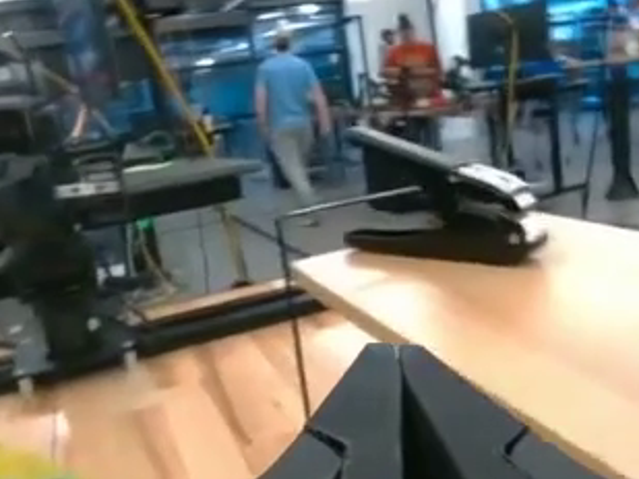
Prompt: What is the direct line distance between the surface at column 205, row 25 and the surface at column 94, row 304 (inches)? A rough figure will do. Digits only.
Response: 181

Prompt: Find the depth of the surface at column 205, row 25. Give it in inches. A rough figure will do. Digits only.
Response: 196

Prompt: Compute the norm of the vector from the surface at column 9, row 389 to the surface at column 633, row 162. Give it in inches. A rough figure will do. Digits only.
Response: 186

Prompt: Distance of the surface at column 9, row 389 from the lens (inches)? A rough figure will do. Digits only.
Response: 27

